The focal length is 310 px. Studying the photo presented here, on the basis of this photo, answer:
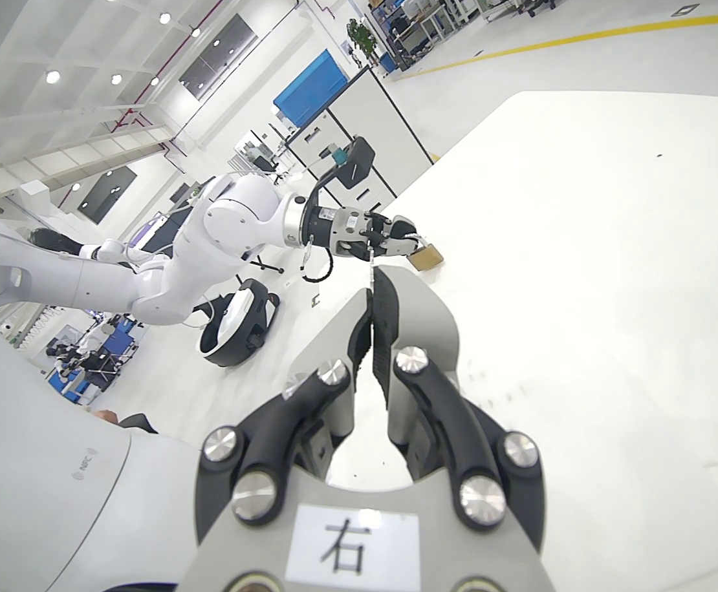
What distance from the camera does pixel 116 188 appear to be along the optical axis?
5.121 m

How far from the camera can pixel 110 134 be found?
495.0cm

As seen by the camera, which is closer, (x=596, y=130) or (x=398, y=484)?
(x=398, y=484)

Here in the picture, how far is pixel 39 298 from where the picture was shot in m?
0.484

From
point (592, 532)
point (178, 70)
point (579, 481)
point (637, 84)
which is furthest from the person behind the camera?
point (178, 70)

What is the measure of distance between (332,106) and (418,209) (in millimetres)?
1613

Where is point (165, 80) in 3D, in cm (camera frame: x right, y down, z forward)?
(-339.1, -380.5, 510.1)

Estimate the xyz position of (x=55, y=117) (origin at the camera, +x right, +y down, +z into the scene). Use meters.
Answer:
(-4.229, -2.488, 3.885)

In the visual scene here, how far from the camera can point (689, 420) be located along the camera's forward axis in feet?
0.597

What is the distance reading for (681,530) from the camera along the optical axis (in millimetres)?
156

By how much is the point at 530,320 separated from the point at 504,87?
9.793ft

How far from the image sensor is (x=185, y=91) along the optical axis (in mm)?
5241

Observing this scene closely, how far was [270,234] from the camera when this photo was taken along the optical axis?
0.422 meters

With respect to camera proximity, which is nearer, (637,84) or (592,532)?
(592,532)

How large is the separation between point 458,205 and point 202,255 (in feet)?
1.338

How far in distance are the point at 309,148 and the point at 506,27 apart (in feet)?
11.018

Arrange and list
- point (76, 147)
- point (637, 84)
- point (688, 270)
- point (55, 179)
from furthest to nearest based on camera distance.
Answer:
point (76, 147)
point (55, 179)
point (637, 84)
point (688, 270)

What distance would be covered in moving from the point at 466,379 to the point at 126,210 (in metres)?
6.657

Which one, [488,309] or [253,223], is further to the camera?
[253,223]

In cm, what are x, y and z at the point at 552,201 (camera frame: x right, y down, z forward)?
(23.7, -11.5, 37.1)

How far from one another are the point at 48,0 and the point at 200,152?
9.989 feet

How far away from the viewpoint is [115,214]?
16.999 feet

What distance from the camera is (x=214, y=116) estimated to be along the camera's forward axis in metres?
5.396
